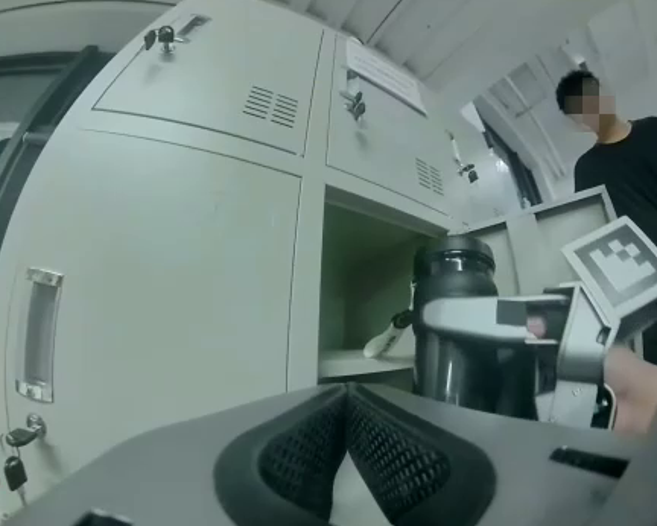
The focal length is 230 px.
closer one (the spot at pixel (542,167), the spot at pixel (514,327)) ... the spot at pixel (514,327)
closer one (the spot at pixel (189,330), the spot at pixel (292,180)) ... the spot at pixel (189,330)
closer one (the spot at pixel (373,87), the spot at pixel (218,230)) ... the spot at pixel (218,230)
the spot at pixel (438,310) distance from viewpoint ... 16.1 centimeters
true distance the spot at pixel (542,167) to the spot at pixel (438,310) ... 616.1 centimeters
the spot at pixel (218,230) to the spot at pixel (189,330) dist ... 9.5 centimeters
